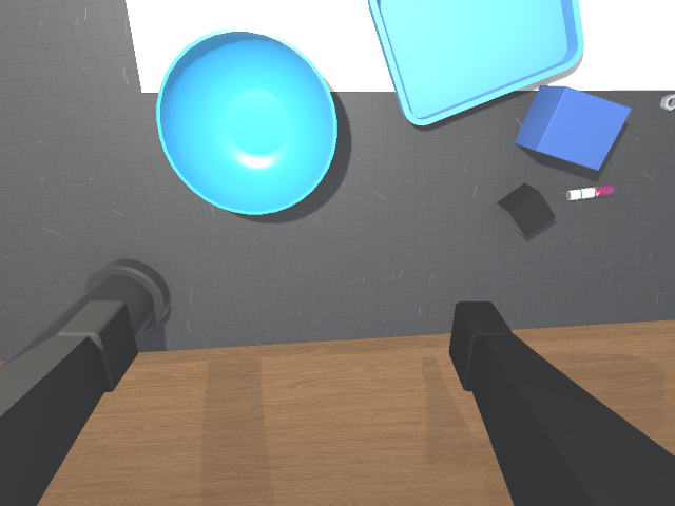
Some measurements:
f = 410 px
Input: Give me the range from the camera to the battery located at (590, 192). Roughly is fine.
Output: Roughly 17 inches.
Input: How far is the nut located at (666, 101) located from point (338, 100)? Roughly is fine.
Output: roughly 12 inches
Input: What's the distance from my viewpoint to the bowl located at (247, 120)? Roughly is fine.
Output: Approximately 16 inches.
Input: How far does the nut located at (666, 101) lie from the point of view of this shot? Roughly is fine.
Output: Looks like 16 inches.
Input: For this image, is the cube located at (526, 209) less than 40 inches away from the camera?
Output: Yes
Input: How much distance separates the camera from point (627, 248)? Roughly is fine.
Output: It's about 18 inches away.
